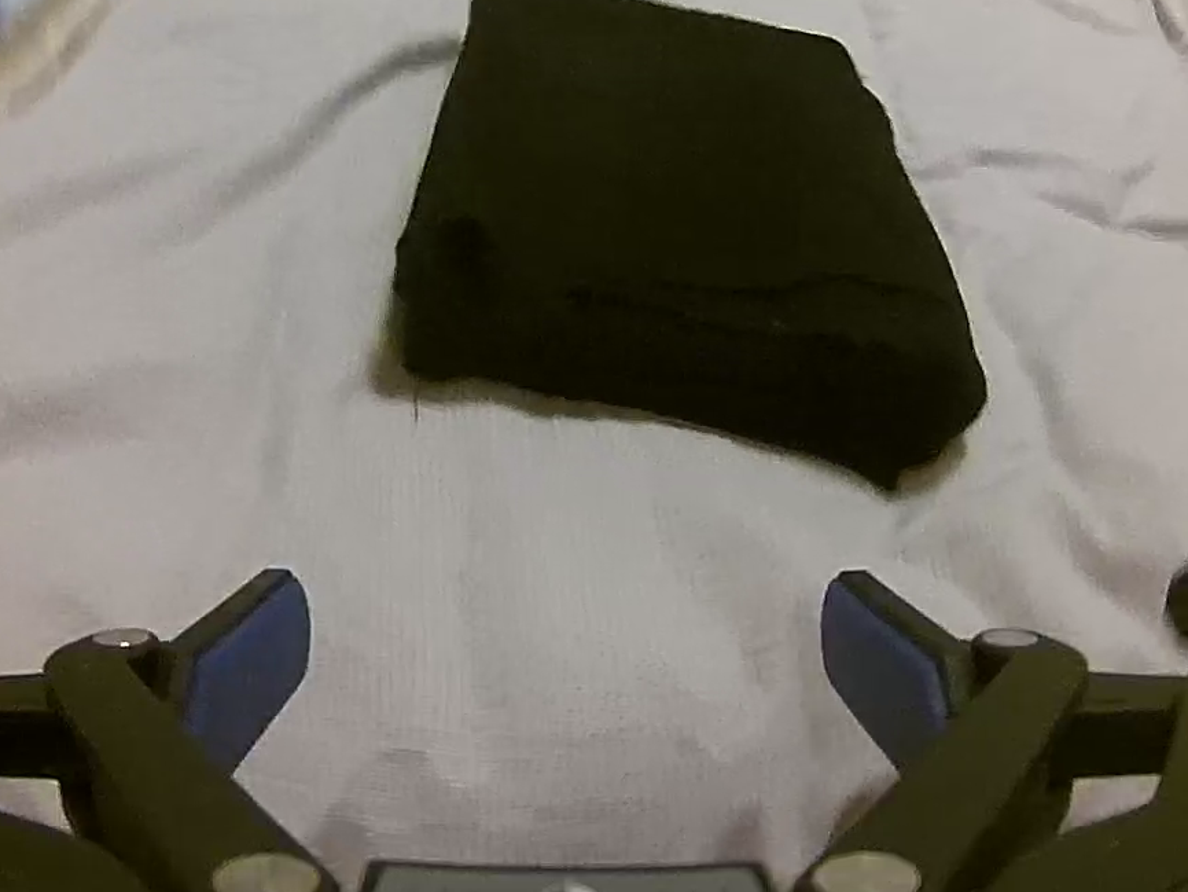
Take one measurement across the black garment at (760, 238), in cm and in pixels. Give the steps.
Actual size ≈ 19.7 cm
Edge pixels: (426, 161), (954, 284)
Apparent size = √((954 − 426)² + (284 − 161)²) = 542 px
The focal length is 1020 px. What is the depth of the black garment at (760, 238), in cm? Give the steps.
Depth = focal length × actual size ÷ apparent size = 1020 × 19.7 ÷ 542 = 37.1 cm
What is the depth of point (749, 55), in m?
0.46
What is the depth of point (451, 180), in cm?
34.1
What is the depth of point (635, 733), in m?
0.26
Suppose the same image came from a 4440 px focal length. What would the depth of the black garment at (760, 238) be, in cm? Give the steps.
Depth = focal length × actual size ÷ apparent size = 4440 × 19.7 ÷ 542 = 161.4 cm
